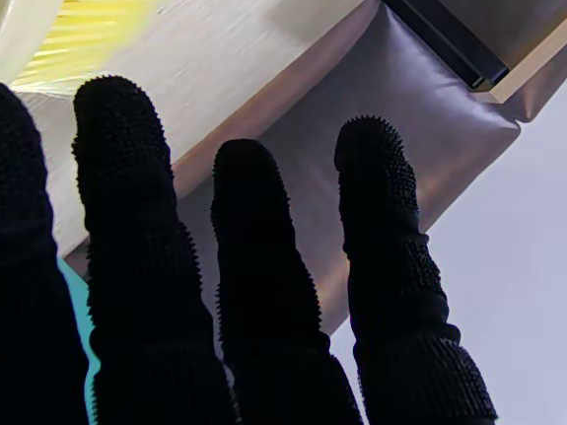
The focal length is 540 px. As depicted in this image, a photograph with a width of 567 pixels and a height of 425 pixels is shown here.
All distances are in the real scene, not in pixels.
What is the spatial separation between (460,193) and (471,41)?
0.205 m

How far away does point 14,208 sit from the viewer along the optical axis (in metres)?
0.079

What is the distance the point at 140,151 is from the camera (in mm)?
103

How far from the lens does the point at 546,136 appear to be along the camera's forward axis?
56.5 cm

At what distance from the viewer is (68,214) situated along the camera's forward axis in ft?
1.357

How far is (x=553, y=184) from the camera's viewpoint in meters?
0.557

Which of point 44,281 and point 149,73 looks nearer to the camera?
point 44,281

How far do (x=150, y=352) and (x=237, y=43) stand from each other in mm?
332

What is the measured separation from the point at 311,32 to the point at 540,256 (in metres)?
0.317

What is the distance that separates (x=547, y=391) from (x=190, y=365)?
1.733 ft

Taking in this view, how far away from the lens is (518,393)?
1.728ft

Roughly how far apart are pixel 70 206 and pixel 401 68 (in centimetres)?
36.2

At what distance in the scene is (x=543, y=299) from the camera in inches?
21.28

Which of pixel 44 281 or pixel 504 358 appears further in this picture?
pixel 504 358

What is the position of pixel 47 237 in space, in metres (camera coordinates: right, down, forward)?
(-0.038, 0.004, 0.086)

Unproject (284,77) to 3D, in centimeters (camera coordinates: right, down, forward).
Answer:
(0.1, -13.9, 54.1)

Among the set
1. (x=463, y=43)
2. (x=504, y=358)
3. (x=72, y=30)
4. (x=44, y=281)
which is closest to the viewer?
(x=44, y=281)

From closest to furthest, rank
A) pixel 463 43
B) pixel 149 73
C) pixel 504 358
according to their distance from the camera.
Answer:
1. pixel 149 73
2. pixel 463 43
3. pixel 504 358

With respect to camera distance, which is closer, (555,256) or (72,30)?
(72,30)

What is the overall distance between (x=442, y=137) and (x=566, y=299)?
0.196m

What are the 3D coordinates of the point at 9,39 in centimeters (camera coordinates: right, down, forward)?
(-7.8, -4.9, 14.6)

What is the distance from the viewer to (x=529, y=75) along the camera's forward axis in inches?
15.20

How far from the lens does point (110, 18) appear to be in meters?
0.194
